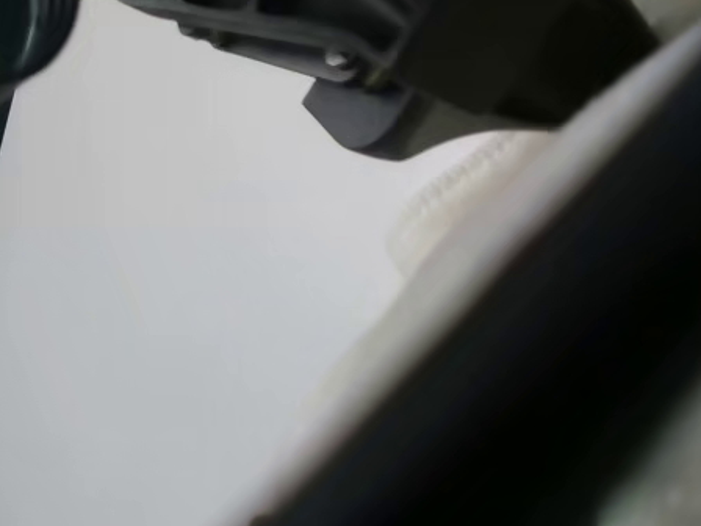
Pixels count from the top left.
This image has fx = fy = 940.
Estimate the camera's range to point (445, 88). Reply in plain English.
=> The camera sees point (445, 88) at a depth of 12.0cm.
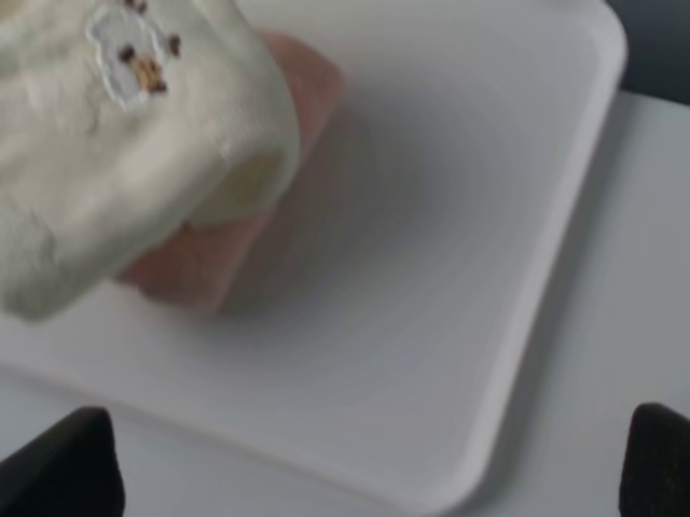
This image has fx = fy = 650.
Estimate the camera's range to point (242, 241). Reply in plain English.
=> The camera sees point (242, 241) at a depth of 26.9cm.
